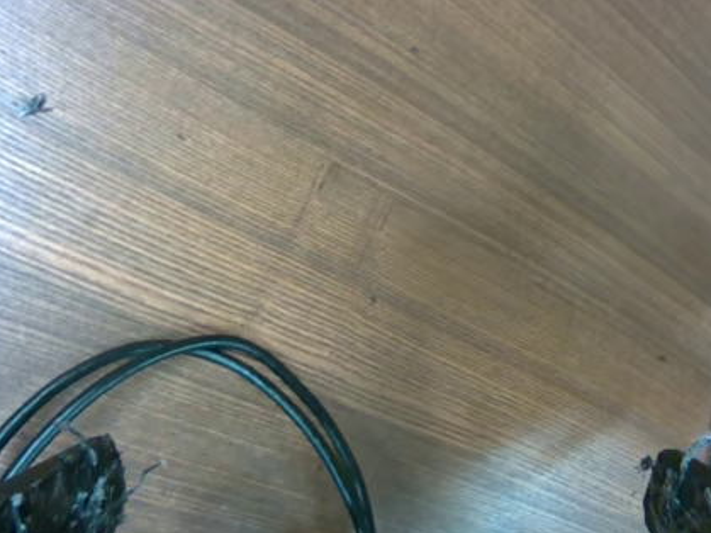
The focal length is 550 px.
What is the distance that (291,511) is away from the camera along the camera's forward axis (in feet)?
0.823

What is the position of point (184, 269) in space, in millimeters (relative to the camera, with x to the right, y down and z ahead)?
(-72, 1, 239)

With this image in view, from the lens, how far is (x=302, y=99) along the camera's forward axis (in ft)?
0.861

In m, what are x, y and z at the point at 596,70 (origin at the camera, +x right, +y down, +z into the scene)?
(0.150, -0.122, 0.333)

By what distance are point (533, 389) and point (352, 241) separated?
5.37 inches

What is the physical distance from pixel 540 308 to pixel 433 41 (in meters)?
0.158

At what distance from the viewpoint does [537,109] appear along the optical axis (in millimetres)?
315

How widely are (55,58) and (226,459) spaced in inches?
6.99

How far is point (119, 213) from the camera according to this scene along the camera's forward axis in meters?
0.231

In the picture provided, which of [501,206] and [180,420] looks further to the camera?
[501,206]

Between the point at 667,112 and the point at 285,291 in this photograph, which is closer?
the point at 285,291

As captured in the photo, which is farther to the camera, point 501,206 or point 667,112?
point 667,112

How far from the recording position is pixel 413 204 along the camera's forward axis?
0.282 meters

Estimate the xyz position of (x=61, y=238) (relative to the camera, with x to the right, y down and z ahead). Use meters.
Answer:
(-0.115, -0.011, 0.223)

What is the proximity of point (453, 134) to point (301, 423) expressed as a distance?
167 mm

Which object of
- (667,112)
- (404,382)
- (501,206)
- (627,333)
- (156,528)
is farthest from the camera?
(667,112)

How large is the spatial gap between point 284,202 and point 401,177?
0.062 m

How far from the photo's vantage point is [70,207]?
0.738 feet

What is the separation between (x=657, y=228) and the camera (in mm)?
348

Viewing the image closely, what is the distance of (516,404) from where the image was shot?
0.300 metres

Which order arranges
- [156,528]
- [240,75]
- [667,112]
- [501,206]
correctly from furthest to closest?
[667,112]
[501,206]
[240,75]
[156,528]

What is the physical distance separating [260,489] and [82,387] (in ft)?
0.284

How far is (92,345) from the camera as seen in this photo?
0.225 m
